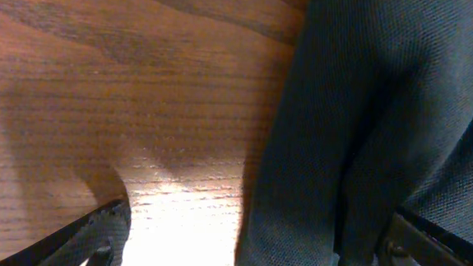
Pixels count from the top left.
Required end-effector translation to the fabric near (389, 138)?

Right: 2.1 inches, up: 0.8 inches, forward: 0.6 inches

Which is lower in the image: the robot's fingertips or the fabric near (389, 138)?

The robot's fingertips

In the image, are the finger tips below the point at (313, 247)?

No

